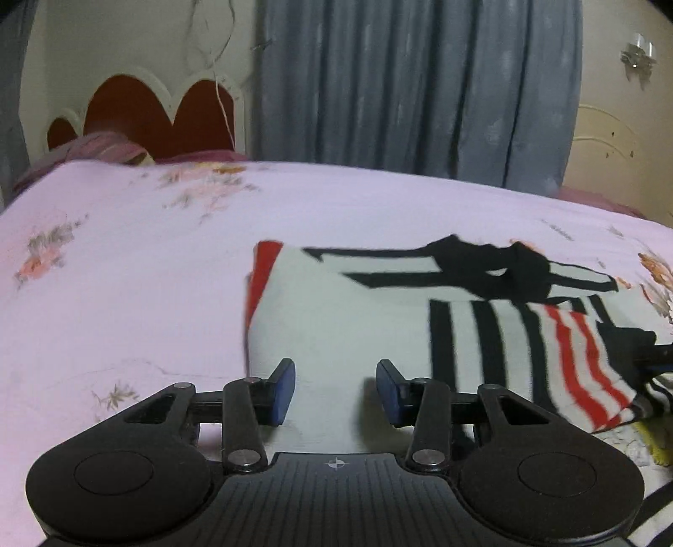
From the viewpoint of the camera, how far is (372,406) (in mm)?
168

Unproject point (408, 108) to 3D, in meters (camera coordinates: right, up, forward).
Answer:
(0.324, 0.860, 1.275)

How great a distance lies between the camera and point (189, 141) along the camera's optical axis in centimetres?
132.2

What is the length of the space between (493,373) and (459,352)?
29 mm

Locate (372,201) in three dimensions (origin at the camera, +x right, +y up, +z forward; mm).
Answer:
(44, 120, 400)

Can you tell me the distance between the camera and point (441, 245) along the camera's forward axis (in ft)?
1.049

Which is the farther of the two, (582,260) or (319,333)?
(582,260)

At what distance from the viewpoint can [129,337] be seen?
0.198 meters

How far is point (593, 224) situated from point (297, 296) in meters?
0.591

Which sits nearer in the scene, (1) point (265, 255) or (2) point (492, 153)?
(1) point (265, 255)

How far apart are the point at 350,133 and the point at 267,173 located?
1.066 meters

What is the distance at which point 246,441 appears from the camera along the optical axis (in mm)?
69

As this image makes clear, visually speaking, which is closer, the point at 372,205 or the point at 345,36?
the point at 372,205

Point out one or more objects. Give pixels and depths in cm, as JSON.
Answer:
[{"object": "sweater", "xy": [358, 319], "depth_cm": 22.5}, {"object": "bed", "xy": [126, 261], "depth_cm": 26.5}]

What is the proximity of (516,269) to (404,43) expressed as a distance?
1.334 m

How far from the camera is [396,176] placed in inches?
19.08

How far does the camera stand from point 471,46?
3.298 ft

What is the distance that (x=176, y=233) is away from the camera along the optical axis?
308 mm
